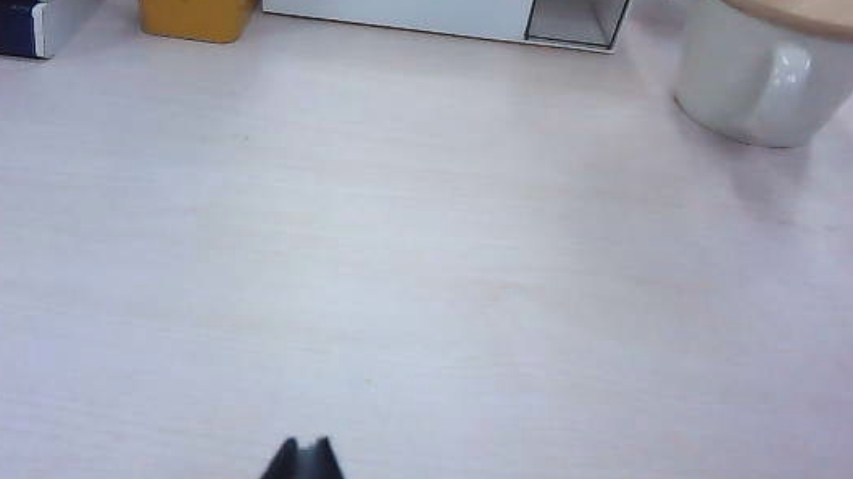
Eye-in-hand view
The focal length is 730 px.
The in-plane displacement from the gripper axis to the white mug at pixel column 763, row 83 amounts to 19.8 cm right and 7.9 cm down.
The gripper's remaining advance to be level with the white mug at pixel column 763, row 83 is 27.6 cm.
